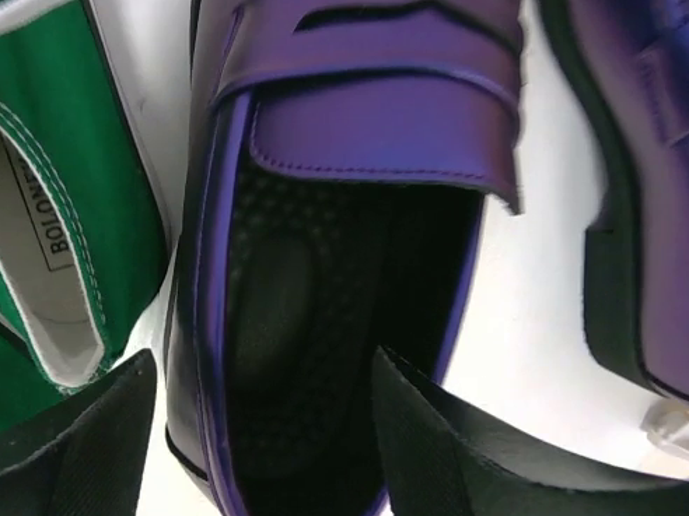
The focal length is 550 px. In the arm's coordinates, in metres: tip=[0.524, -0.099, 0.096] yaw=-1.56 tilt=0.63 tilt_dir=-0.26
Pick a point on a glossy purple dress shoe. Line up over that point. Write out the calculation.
Glossy purple dress shoe: pixel (356, 119)
Where the gripper would land: (224, 283)
Offset right in the picture ≈ 0.022 m
Offset up in the picture ≈ 0.062 m
Picture right, in the arm's axes = (cos(yaw), sin(yaw)) = (cos(-1.56), sin(-1.56)) = (0.011, -1.000)
Picture up, in the arm's axes = (-sin(yaw), cos(yaw)) = (1.000, 0.011)
Move = offset right · picture right + offset up · picture up = 0.022 · (0.011, -1.000) + 0.062 · (1.000, 0.011) = (0.062, -0.021) m
Target = tip + move = (0.524, -0.099) + (0.062, -0.021) = (0.586, -0.120) m
Distance to move = √(0.062² + (-0.021)²) = 0.065 m
Already lined up (within 0.02 m)? 0.065 ≥ 0.02, so no
